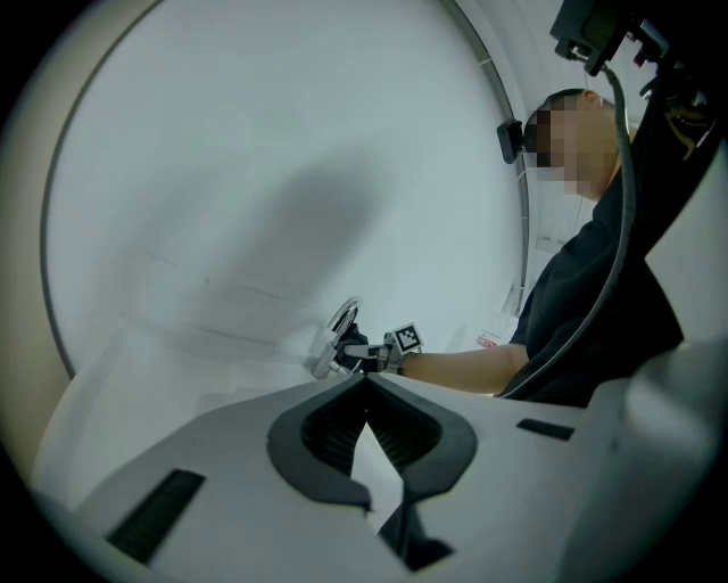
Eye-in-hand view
Input: Need depth of the faucet seen at <338, 334> from the camera.
a. 18.1 in
b. 29.3 in
c. 47.3 in
Output: a
Input: distance the faucet seen at <338, 334> and pixel <397, 204>
a. 16.5 in
b. 34.1 in
Output: a
Input: What is the distance between the camera and pixel <377, 269>?
a. 20.6 in
b. 9.7 in
Output: a
Input: How far from the camera would you say pixel <242, 226> is?
a. 42.4 in
b. 22.0 in
c. 11.5 in
Output: c
Input: In the actual world, pixel <438, 150> is how far from pixel <395, 402>?
a. 29.9 in
b. 7.2 in
c. 60.7 in
d. 14.7 in
Output: a
Input: If I'm looking through this camera, how far away is pixel <322, 239>?
a. 72.1 in
b. 15.7 in
c. 33.6 in
Output: b
